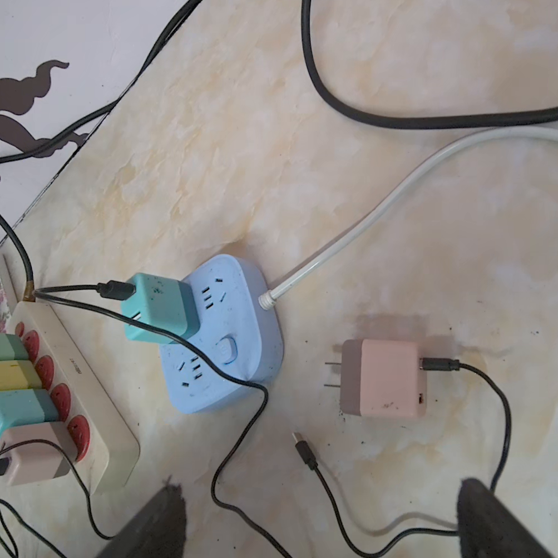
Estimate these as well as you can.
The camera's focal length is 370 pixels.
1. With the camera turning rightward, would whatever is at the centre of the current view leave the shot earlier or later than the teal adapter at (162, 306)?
later
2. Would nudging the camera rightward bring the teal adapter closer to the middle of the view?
no
